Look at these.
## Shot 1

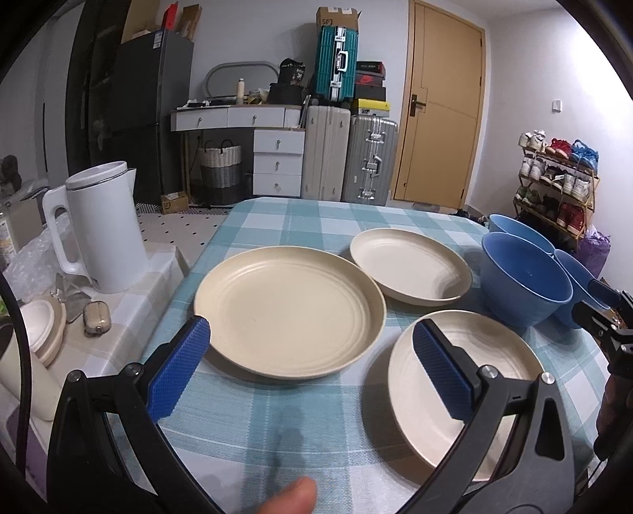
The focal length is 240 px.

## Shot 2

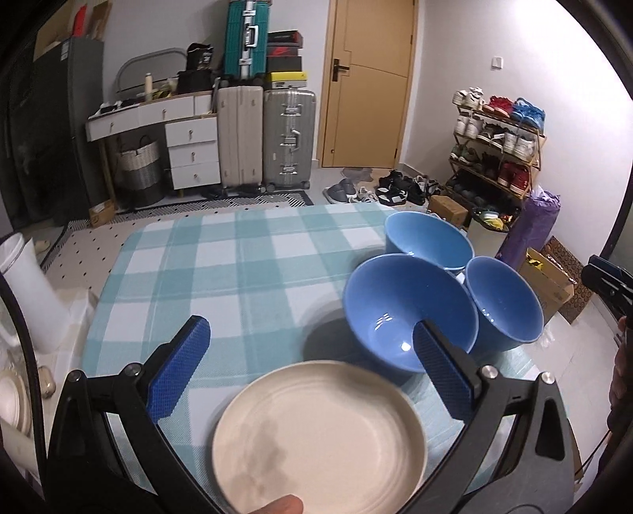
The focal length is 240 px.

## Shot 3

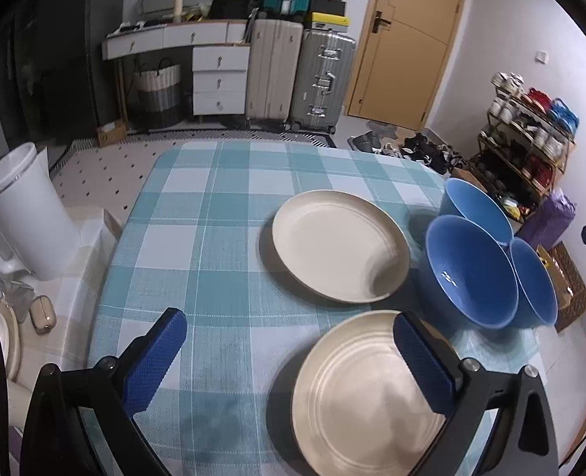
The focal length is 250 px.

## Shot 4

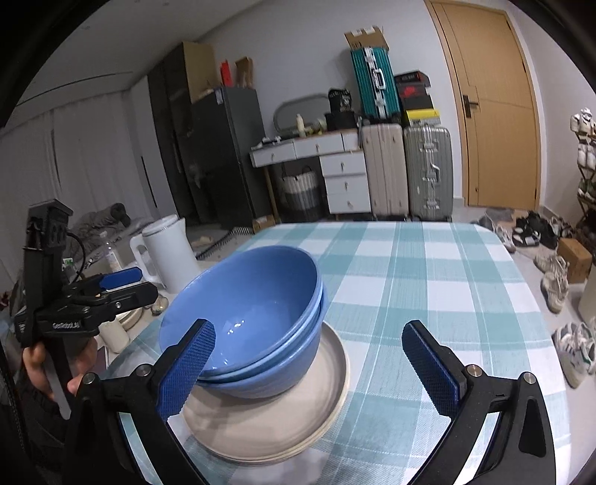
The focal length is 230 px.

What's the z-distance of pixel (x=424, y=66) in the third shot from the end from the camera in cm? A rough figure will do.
209
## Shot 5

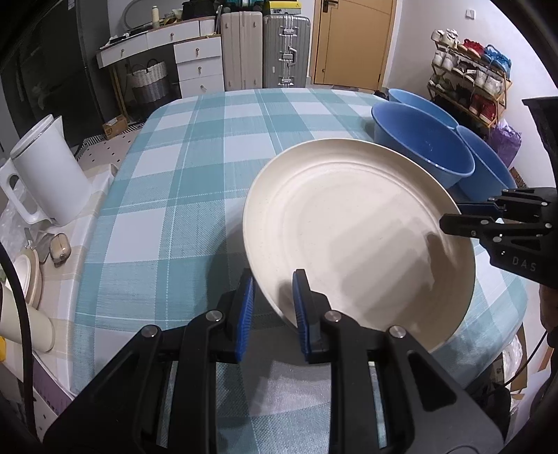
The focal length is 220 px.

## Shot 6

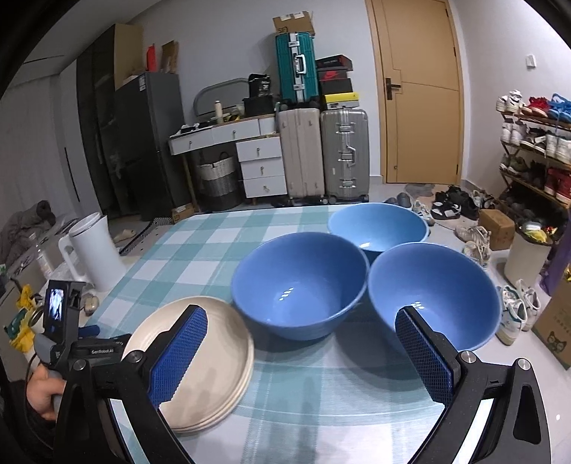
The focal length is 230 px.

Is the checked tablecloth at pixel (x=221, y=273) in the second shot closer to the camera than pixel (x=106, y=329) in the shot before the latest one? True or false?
False.
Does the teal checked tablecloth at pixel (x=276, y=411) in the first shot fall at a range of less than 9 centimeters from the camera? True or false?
False.
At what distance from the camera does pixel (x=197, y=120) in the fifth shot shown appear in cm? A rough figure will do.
45
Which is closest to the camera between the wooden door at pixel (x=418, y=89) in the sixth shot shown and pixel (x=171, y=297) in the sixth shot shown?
pixel (x=171, y=297) in the sixth shot shown
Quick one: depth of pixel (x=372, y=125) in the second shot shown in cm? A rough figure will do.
253
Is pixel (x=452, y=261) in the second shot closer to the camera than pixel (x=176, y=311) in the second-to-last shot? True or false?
False.
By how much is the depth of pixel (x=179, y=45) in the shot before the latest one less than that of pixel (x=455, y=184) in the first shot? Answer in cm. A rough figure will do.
133
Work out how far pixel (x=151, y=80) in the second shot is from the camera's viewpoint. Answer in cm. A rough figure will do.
126
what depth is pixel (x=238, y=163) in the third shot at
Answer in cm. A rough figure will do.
54
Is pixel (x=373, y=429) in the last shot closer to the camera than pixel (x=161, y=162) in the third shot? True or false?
True.
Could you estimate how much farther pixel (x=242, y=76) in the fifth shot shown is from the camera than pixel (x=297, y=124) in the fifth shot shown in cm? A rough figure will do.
115
